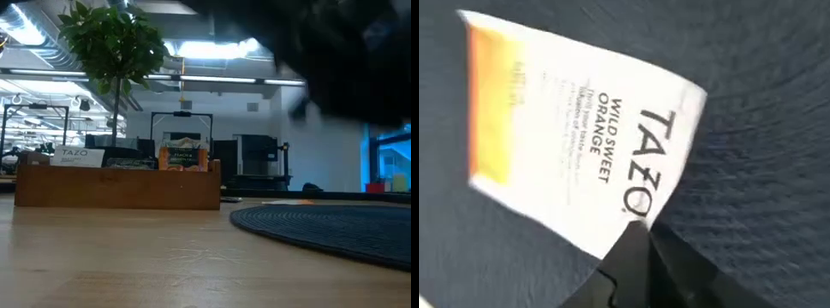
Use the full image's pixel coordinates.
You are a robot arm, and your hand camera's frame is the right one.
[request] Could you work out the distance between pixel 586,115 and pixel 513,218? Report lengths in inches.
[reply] 2.1 in
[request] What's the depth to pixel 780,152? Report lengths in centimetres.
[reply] 11.3 cm
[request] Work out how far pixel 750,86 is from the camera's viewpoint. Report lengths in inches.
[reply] 4.4 in
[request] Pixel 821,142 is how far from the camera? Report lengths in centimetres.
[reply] 11.0 cm
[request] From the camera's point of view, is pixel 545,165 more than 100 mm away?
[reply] Yes
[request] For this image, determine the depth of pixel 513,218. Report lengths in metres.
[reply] 0.147 m
